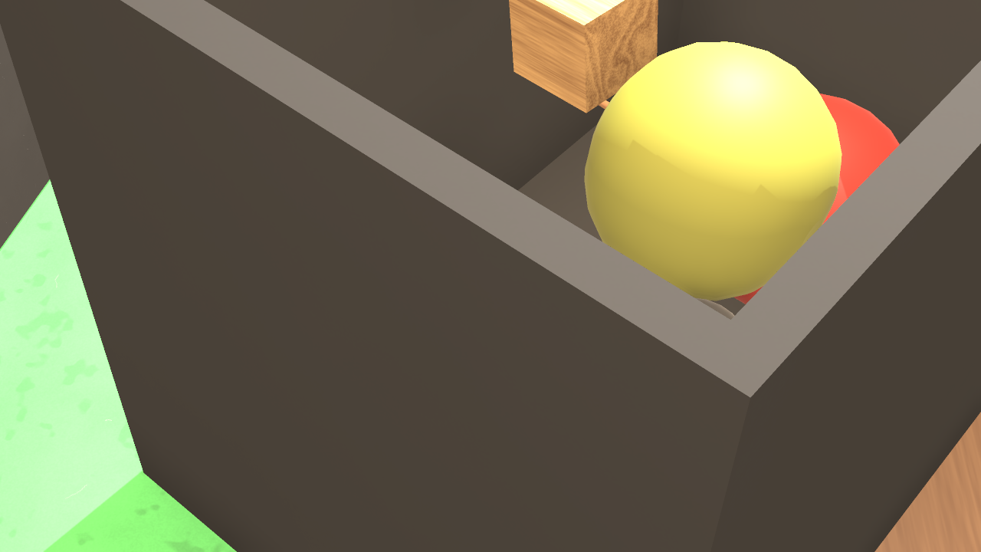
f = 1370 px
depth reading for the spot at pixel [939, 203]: 0.243m
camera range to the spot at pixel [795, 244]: 0.386m
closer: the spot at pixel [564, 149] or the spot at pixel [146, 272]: the spot at pixel [146, 272]
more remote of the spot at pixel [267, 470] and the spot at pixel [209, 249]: the spot at pixel [267, 470]
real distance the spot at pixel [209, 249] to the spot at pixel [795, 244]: 0.168m
